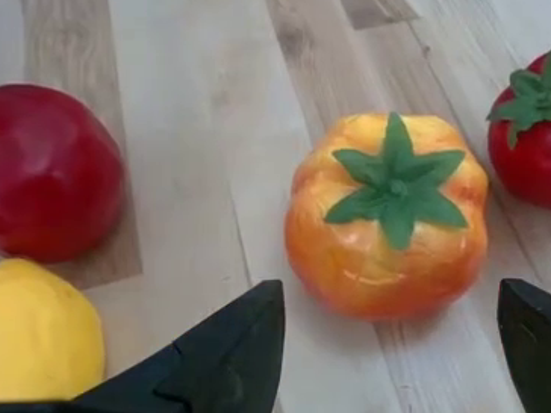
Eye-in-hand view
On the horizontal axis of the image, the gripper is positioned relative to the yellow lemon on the right.
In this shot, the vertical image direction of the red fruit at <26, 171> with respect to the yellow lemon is up.
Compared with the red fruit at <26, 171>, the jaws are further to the right in the image.
